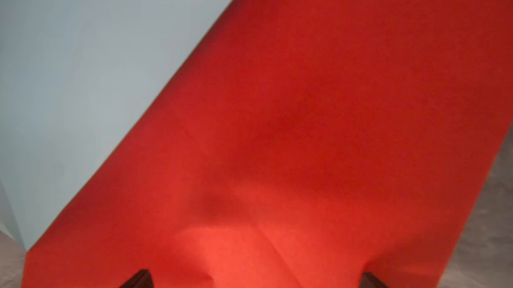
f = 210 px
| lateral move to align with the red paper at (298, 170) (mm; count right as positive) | +20 |
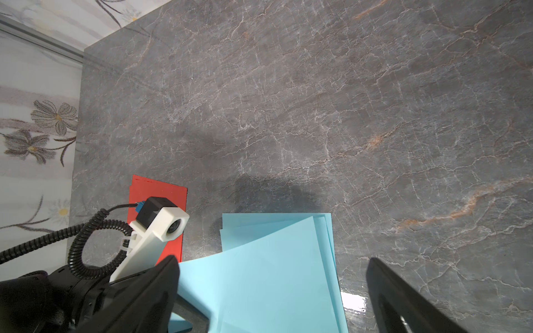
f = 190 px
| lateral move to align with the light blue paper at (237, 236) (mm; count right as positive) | -57 |
